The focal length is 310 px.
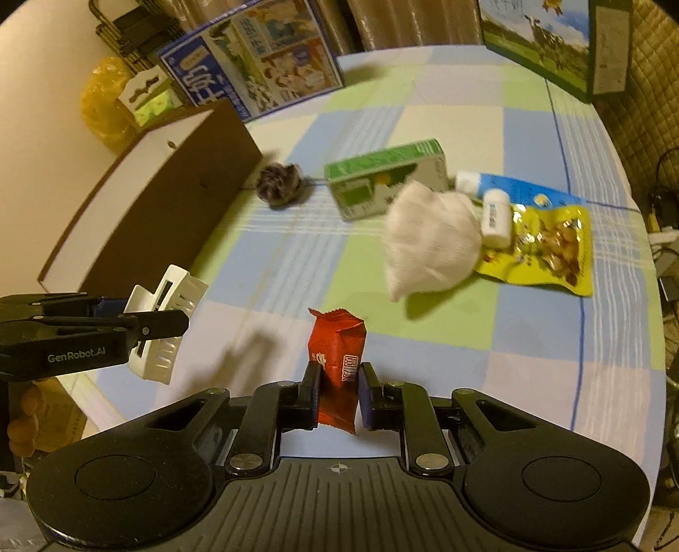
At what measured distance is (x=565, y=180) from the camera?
24.8 centimetres

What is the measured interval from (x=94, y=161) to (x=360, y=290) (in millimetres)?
1799

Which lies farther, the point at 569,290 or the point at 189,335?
the point at 189,335

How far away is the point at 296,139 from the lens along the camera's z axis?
0.428 m

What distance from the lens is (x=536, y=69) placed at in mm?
341

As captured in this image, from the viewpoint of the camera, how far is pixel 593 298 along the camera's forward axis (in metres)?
0.190

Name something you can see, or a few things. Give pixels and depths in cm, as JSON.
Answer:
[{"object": "red snack packet", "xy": [338, 361], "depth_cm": 12.4}, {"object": "blue-and-white tube", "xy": [509, 184], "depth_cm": 25.2}, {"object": "small white bottle", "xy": [496, 218], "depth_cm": 22.3}, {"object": "yellow snack bag", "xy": [548, 250], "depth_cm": 20.9}]

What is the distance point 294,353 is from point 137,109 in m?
1.447

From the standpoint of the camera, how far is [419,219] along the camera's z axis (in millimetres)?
206

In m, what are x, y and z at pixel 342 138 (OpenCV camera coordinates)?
(0.006, -0.205, 0.392)

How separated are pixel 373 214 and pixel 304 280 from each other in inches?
3.69

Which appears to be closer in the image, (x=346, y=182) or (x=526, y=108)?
(x=346, y=182)

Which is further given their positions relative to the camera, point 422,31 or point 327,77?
point 422,31

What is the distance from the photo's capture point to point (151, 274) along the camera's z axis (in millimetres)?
308

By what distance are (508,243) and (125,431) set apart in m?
0.257

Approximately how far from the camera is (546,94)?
0.317 m

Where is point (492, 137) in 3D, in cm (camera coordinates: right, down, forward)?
(17.9, -18.0, 30.8)

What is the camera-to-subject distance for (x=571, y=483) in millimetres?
40
